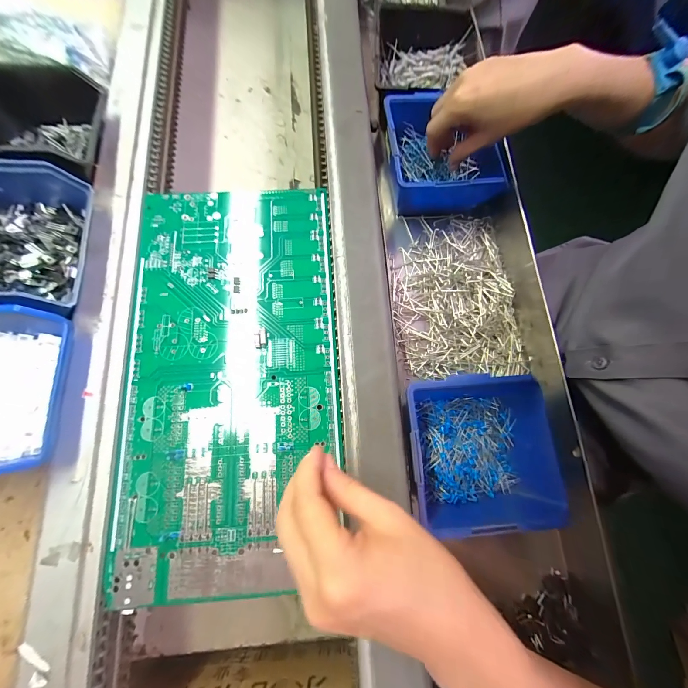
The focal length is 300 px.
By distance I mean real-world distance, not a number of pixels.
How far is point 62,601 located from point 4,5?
26.96 inches

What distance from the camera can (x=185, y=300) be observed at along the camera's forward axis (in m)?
0.28

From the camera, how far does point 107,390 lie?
0.825 ft

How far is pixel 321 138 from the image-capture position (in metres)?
0.34

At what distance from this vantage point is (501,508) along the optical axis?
259 mm

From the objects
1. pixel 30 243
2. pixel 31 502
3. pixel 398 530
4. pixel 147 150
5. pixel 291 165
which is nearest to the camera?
pixel 398 530

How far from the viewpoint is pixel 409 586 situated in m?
0.14

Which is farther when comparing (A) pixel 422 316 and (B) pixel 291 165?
(B) pixel 291 165

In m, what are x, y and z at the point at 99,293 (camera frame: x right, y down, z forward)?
(-0.222, -0.046, 0.270)

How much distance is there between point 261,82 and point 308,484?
2.035 feet

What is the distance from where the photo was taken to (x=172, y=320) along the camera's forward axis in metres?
0.28

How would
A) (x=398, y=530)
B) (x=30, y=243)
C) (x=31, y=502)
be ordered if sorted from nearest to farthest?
(x=398, y=530) < (x=31, y=502) < (x=30, y=243)

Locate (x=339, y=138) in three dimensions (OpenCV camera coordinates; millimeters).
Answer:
(-4, -221, 319)

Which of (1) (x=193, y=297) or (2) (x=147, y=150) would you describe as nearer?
(1) (x=193, y=297)

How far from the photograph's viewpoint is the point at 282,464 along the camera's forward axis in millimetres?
250

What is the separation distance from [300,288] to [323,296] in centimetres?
2.4

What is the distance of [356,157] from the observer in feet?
1.04

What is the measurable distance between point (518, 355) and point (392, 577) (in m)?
0.27

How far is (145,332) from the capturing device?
0.898ft

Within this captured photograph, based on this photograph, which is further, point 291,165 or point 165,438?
point 291,165

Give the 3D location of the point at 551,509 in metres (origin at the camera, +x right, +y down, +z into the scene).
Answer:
(0.177, 0.141, 0.253)

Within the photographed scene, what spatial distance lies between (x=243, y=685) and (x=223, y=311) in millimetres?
372

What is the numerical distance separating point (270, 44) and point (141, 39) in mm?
251
